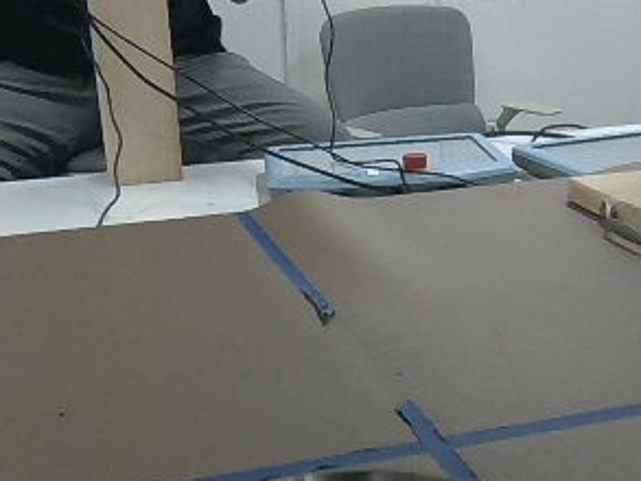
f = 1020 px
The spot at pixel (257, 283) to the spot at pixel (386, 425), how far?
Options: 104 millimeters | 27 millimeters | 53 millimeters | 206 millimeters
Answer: 206 millimeters
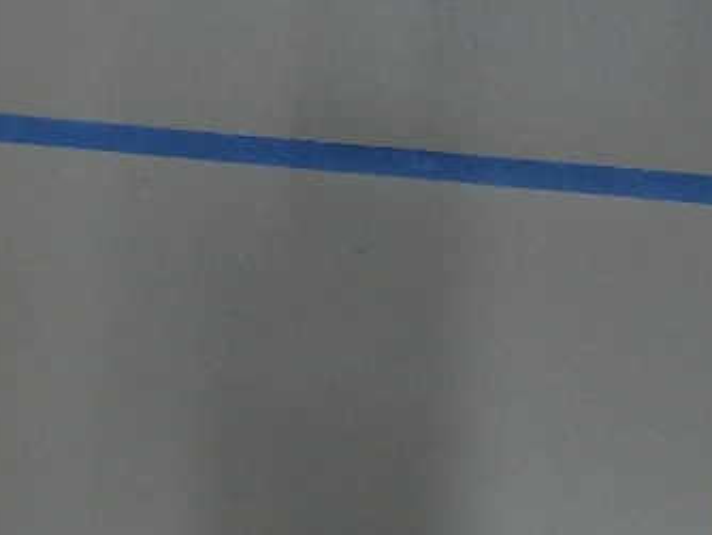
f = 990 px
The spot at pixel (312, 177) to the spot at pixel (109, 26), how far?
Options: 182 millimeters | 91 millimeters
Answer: 91 millimeters
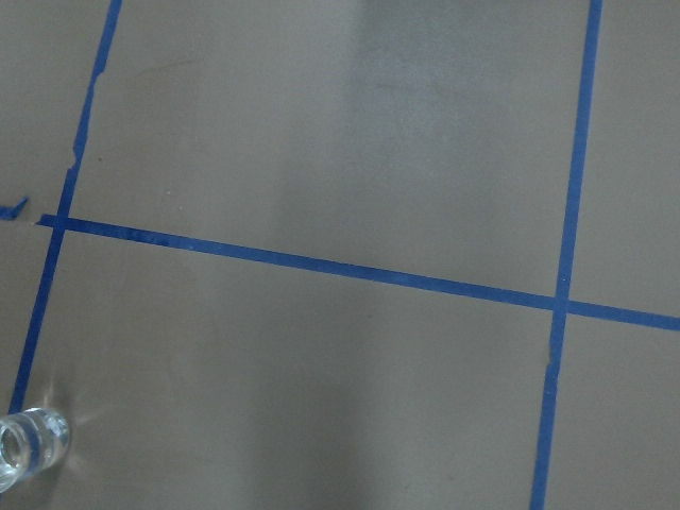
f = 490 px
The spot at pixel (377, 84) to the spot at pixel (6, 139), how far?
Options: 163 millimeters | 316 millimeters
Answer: 316 millimeters
